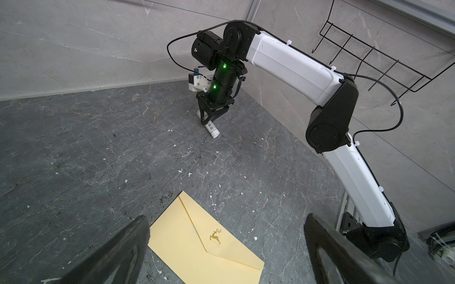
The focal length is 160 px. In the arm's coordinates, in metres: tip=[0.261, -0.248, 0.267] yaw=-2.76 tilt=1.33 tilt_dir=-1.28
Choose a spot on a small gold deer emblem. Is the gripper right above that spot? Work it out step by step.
Small gold deer emblem: at (215, 237)
Spot straight below the gripper: below the image
Error right in the image ≈ 0.065 m
Error up in the image ≈ 0.075 m
Image right, in the arm's axes = (cos(yaw), sin(yaw)) = (cos(-2.76), sin(-2.76)) = (-0.928, -0.372)
Image up, in the arm's axes = (-sin(yaw), cos(yaw)) = (0.372, -0.928)
Move = error right · image right + error up · image up = 0.065 · (-0.928, -0.372) + 0.075 · (0.372, -0.928) = (-0.032, -0.094) m
Target = tip + move = (0.261, -0.248) + (-0.032, -0.094) = (0.229, -0.342) m
Length of the move = √((-0.032)² + (-0.094)²) = 0.099 m
Lined up (within 0.02 m)? 0.099 ≥ 0.02, so no
